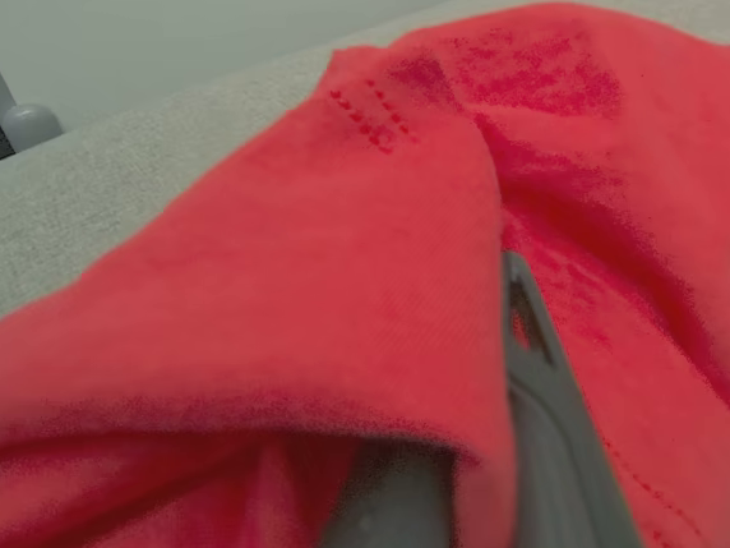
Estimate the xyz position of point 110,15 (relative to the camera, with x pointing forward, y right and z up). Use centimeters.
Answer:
(55.8, -21.4, 21.9)

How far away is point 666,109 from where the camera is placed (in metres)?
0.112

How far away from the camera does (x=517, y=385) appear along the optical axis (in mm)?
73

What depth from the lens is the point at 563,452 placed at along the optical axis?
0.211 feet

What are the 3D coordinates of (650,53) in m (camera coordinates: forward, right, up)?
(0.114, 0.056, 0.044)

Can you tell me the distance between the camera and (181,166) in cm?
25.8

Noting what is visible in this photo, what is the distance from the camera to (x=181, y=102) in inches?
12.28

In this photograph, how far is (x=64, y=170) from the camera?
27.8 centimetres

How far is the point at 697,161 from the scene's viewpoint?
0.364ft

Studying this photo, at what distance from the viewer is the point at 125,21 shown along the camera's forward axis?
567 mm

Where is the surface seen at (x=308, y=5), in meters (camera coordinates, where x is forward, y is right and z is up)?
(0.642, -0.058, 0.274)

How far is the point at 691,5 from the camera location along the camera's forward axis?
301mm
